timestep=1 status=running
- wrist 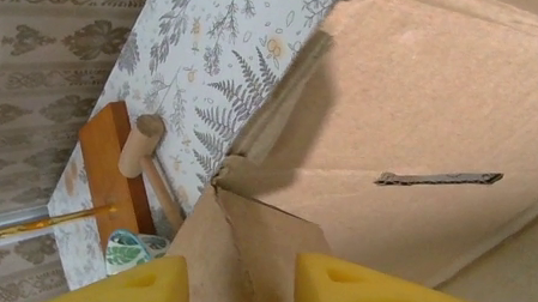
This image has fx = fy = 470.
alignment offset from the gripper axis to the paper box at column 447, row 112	0.05 meters right, then 0.02 meters up.
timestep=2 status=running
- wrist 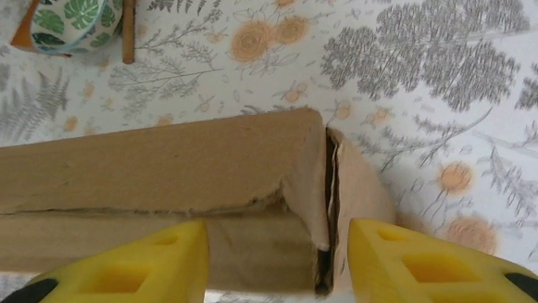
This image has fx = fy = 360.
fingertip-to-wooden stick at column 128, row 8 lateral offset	0.17 meters left.
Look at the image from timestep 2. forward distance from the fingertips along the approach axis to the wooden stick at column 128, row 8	0.37 meters.
